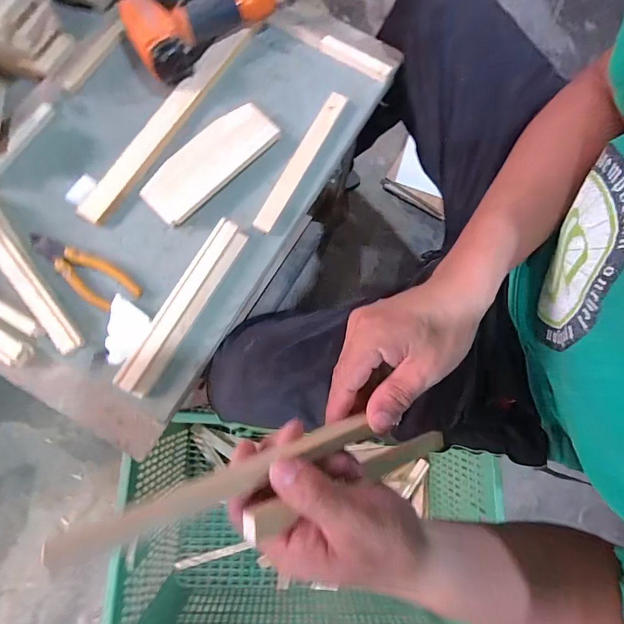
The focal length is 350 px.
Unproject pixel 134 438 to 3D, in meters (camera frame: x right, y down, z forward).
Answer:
(-0.206, 0.147, 0.407)

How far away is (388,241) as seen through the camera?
3.205 ft

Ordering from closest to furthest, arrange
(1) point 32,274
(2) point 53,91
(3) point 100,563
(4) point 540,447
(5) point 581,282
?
(5) point 581,282, (4) point 540,447, (1) point 32,274, (2) point 53,91, (3) point 100,563

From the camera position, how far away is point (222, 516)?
2.702 feet

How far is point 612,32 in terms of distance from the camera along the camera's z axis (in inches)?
44.90

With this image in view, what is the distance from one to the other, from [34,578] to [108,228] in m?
0.82

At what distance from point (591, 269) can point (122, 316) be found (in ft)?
1.48

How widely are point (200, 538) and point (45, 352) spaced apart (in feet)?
2.00

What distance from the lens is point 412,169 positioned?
96.5 cm

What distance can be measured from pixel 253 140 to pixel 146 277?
0.23 meters

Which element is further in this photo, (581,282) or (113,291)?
(113,291)

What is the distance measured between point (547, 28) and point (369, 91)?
1114mm

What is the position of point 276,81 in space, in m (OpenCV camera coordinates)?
(-0.051, -0.332, 0.507)

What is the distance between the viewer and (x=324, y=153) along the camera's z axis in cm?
48.6

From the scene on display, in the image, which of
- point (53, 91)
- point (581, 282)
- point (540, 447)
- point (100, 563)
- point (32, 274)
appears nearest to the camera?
point (581, 282)

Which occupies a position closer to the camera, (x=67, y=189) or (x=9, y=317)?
(x=9, y=317)

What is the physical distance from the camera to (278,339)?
0.41m

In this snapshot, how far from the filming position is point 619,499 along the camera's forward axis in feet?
0.76

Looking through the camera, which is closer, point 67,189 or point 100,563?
point 67,189

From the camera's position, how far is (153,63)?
1.464 feet

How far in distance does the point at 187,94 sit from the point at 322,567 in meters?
0.55

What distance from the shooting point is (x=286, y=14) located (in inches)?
20.73

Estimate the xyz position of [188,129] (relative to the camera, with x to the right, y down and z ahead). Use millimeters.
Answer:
(-168, -249, 479)
